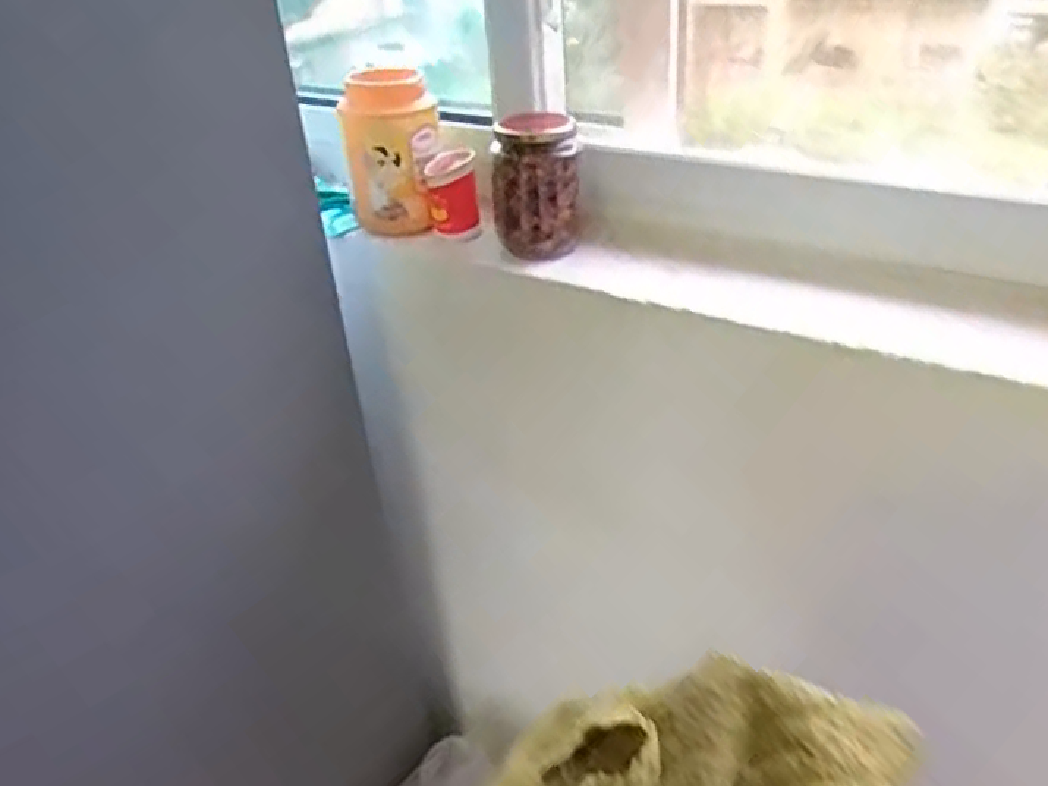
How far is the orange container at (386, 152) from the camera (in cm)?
87.7
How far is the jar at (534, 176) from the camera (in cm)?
84.1
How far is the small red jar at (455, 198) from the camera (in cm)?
89.3
